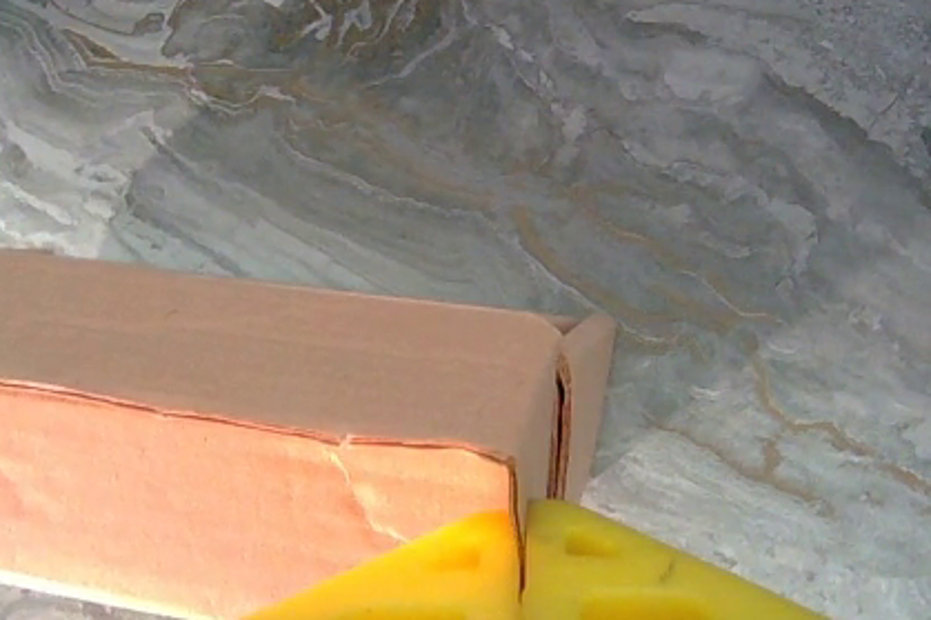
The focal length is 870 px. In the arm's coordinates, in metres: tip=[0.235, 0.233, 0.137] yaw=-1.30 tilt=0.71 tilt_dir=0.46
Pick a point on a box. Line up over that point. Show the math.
Box: pixel (132, 358)
Where the gripper would land: (602, 495)
Gap right in the image ≈ -0.049 m
Gap up in the image ≈ 0.023 m
Image right, in the arm's axes = (cos(yaw), sin(yaw)) = (cos(-1.30), sin(-1.30)) = (0.267, -0.964)
Image up, in the arm's axes = (-sin(yaw), cos(yaw)) = (0.964, 0.267)
Move = gap right × image right + gap up × image up = -0.049 × (0.267, -0.964) + 0.023 × (0.964, 0.267) = (0.009, 0.053) m
Target = tip + move = (0.235, 0.233) + (0.009, 0.053) = (0.244, 0.286) m
Distance to move = √(0.009² + 0.053²) = 0.054 m
Already lined up (within 0.02 m)? 0.054 ≥ 0.02, so no
